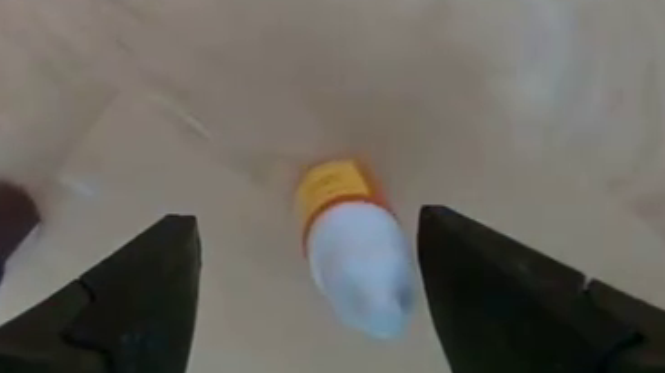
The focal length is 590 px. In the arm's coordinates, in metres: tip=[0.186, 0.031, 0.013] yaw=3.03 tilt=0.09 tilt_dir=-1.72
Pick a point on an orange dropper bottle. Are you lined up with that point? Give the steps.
Orange dropper bottle: at (352, 250)
Going straight down, the gripper lands at: (311, 227)
Gap right in the picture ≈ 0.006 m
Gap up in the picture ≈ 0.001 m
Picture right, in the arm's axes = (cos(yaw), sin(yaw)) = (cos(3.03), sin(3.03)) = (-0.994, 0.111)
Picture up, in the arm's axes = (-sin(yaw), cos(yaw)) = (-0.111, -0.994)
Move = gap right × picture right + gap up × picture up = 0.006 × (-0.994, 0.111) + 0.001 × (-0.111, -0.994) = (-0.006, 0.000) m
Target = tip + move = (0.186, 0.031) + (-0.006, 0.000) = (0.180, 0.031) m
Length of the move = √((-0.006)² + 0.000²) = 0.006 m
Lined up (within 0.02 m)? 0.006 < 0.02, so yes
